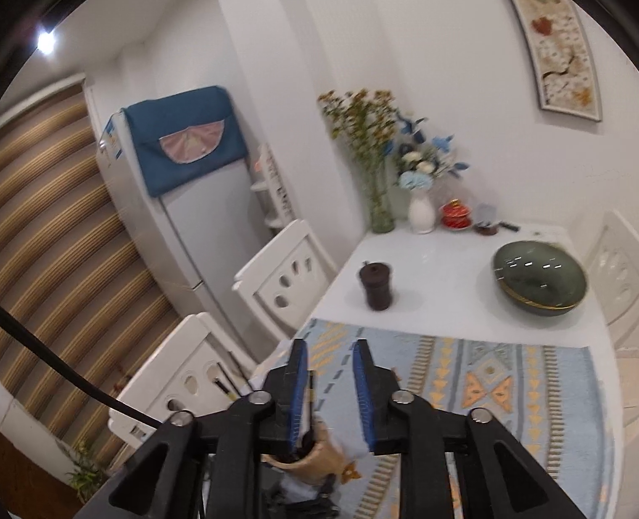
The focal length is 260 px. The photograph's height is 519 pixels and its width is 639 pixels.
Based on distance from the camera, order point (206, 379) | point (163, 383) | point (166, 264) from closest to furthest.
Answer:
point (163, 383), point (206, 379), point (166, 264)

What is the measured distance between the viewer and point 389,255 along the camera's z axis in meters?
0.80

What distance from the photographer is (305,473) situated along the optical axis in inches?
9.69

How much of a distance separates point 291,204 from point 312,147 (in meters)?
0.25

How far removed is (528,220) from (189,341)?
1.11 meters

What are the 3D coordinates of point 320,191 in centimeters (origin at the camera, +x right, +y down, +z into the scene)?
(0.4, -23.3, 87.2)

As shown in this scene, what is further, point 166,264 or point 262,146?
point 166,264

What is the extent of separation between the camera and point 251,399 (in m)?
0.07

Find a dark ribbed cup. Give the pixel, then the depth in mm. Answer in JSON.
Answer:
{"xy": [376, 287], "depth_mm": 559}

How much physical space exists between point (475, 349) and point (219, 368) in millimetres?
560

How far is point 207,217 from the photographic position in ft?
3.29

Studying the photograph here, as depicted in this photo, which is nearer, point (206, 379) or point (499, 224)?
point (206, 379)

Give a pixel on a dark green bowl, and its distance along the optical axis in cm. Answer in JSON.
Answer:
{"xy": [540, 283], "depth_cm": 46.3}

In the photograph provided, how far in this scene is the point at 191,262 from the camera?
0.95 m

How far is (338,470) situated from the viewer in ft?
0.93

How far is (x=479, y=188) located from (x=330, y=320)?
678 mm

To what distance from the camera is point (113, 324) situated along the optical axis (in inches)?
43.24

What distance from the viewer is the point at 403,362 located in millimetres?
454

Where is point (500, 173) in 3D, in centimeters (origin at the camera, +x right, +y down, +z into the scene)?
(60.4, -30.7, 68.3)
